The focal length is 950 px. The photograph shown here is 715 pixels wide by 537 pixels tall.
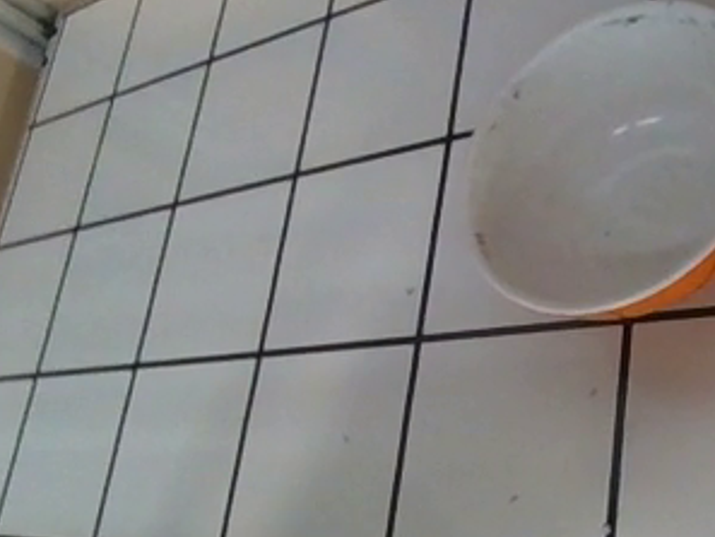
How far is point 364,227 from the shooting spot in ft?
1.520

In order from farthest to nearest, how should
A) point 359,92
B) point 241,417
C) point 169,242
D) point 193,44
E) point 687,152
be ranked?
point 193,44
point 169,242
point 359,92
point 241,417
point 687,152

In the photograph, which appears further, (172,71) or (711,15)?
(172,71)

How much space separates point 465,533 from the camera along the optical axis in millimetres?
359

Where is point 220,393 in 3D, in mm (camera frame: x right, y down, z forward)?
(-68, 64, 486)

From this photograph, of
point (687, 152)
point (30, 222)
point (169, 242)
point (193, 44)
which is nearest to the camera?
point (687, 152)

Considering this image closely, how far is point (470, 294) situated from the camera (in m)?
0.404

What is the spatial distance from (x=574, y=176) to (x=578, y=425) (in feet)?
0.313

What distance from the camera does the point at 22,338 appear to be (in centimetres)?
63.5

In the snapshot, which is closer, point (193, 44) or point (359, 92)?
point (359, 92)

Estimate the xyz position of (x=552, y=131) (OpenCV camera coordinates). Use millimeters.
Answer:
(76, -53, 366)

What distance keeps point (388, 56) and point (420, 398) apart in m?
0.194

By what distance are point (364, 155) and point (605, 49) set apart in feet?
0.534

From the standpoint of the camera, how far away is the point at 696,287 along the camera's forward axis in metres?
0.307

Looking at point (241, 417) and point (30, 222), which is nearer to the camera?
point (241, 417)

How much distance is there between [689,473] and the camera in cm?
31.0

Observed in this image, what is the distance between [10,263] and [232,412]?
28.5 centimetres

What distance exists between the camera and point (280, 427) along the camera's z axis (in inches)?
17.69

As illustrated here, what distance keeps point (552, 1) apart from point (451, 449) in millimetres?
212

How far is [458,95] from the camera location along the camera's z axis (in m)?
0.458

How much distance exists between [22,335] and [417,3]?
0.333 m

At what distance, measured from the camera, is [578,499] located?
33.3 centimetres

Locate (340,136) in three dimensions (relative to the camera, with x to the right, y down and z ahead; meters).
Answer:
(-0.008, -0.068, 0.503)
